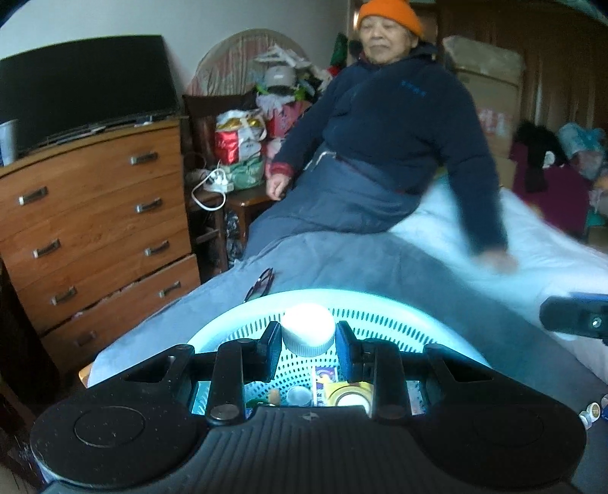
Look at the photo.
In this image, the depth of the ribbed cap at column 307, row 332 is roughly 14.7 cm.
In this image, the depth of the point at column 298, row 25 is roughly 166.6 cm.
In this image, the depth of the wooden dresser at column 95, row 213 is roughly 77.8 cm.
In this image, the depth of the pale blue perforated basket at column 379, row 300 is roughly 39.6 cm.
In this image, the depth of the yellow round tin at column 348, row 397 is roughly 26.5 cm.
In this image, the depth of the point at column 237, row 46 is roughly 137.1 cm.
A straight line from the ribbed cap at column 307, row 332 to the wooden dresser at column 95, row 213 would be 101.0 cm long.
The depth of the point at column 513, row 257 is 60.7 cm.
